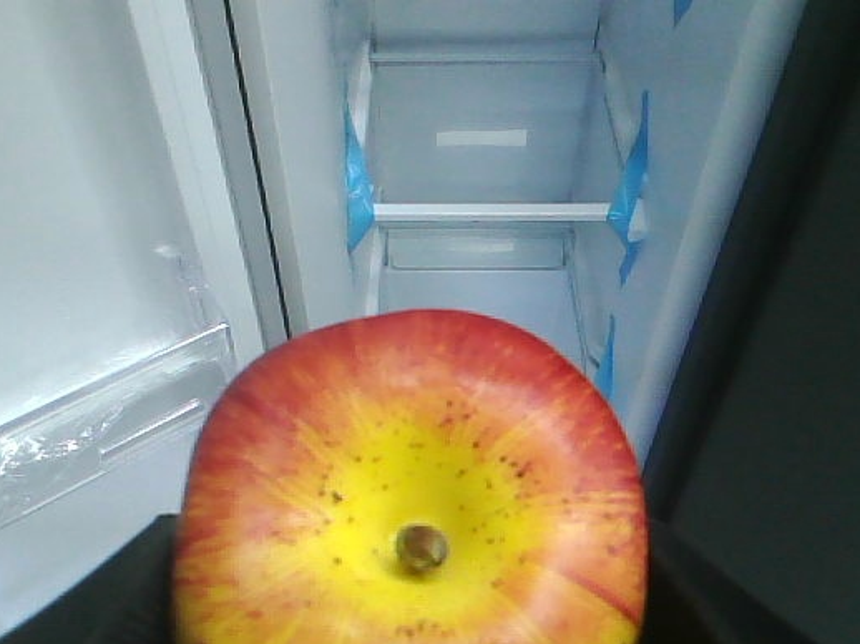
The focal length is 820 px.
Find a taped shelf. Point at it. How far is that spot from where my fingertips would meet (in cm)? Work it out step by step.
Where the fingertips would meet: pixel (413, 576), depth ≈ 12.0 cm
Taped shelf: pixel (490, 211), depth ≈ 79.4 cm
Forward = object depth - fingertip depth = 79.4 - 12.0 = 67.4 cm
Right of the fingertips ≈ 7.5 cm
Down from the fingertips ≈ -18.6 cm
Straight-line distance = sqrt(forward^2 + right^2 + down^2) = sqrt(67.4^2 + 7.5^2 + (-18.6)^2) = 70.3 cm
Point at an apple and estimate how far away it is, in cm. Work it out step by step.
Position in the image: (412, 546)
Opposite edges: (176, 552), (646, 552)
Size in pixels = 646 - 176 = 470 px
Actual size ≈ 5.5 cm
Depth = focal length * actual size / size in pixels = 820 * 5.5 / 470 = 9.6 cm
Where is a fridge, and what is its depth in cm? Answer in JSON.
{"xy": [490, 100], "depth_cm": 106.8}
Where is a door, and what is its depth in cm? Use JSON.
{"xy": [34, 249], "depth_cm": 49.3}
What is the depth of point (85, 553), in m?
0.702
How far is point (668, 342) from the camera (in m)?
0.762
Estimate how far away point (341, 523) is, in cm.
9.2
